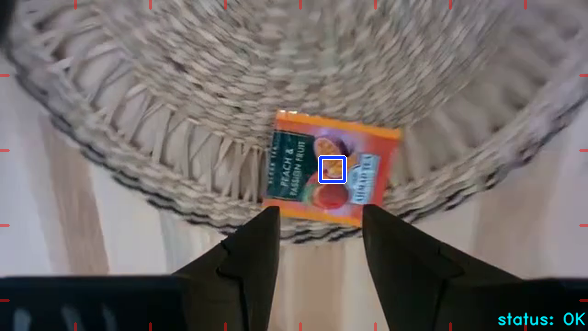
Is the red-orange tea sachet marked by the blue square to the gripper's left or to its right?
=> right
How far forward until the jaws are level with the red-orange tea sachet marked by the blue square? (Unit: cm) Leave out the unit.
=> 8.2
